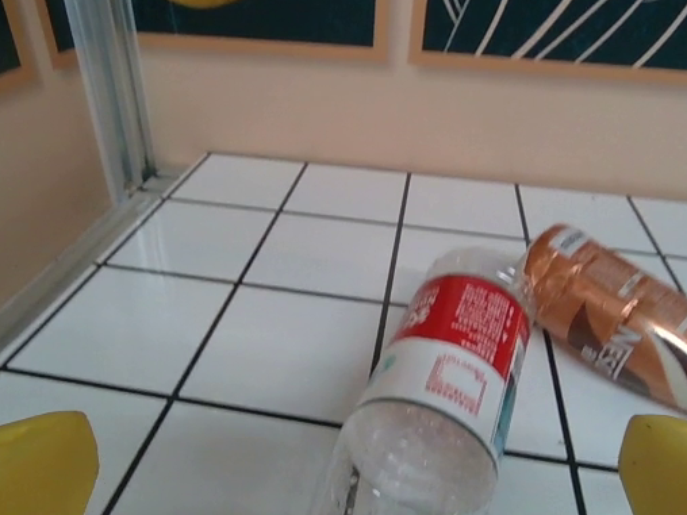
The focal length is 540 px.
Prompt: i need the depth for the point at (7,264)
[a] 19.7 centimetres [b] 38.6 centimetres
Response: b

Prompt: Which is nearer in depth, the copper-coloured bottle at (636,331) or the red label at (463,350)?
[a] the copper-coloured bottle [b] the red label
Response: b

Prompt: Determine whether the point at (643,388) is located at a distance greater than 50 centimetres from the camera.
[a] Yes [b] No
Response: b

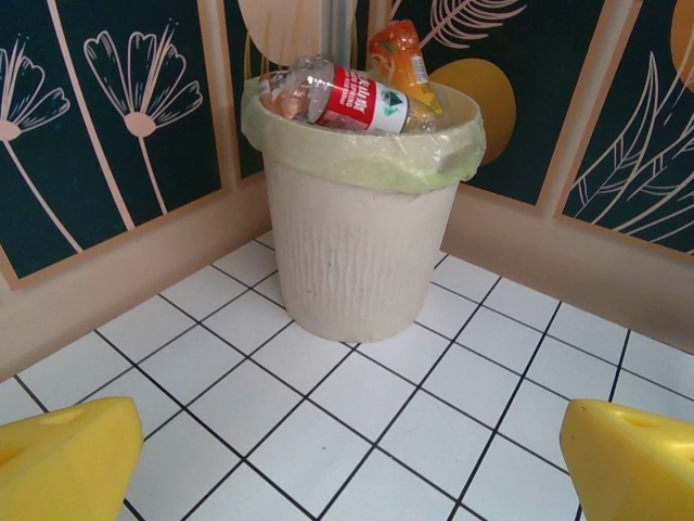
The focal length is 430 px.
Prompt: i need the depth for the translucent liner at (434,163)
[a] 28.4 centimetres [b] 58.4 centimetres [c] 40.7 centimetres
Response: c

Prompt: Which is nearer in depth, the point at (75,226) or the point at (468,139)?
[a] the point at (468,139) [b] the point at (75,226)
Response: a

Prompt: Determine whether the point at (68,437) is located at a distance greater than 4 centimetres from the camera.
[a] Yes [b] No
Response: a

